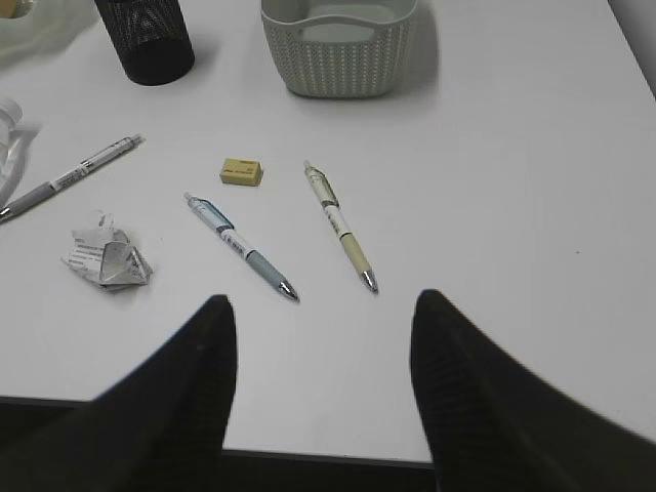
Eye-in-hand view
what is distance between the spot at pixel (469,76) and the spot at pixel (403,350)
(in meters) 0.316 m
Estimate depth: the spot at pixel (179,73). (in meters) 0.546 m
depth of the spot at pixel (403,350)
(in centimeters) 34.9 cm
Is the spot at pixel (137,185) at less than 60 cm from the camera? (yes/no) yes
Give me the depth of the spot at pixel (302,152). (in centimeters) 47.1 cm
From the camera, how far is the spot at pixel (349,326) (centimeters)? 36.1 cm
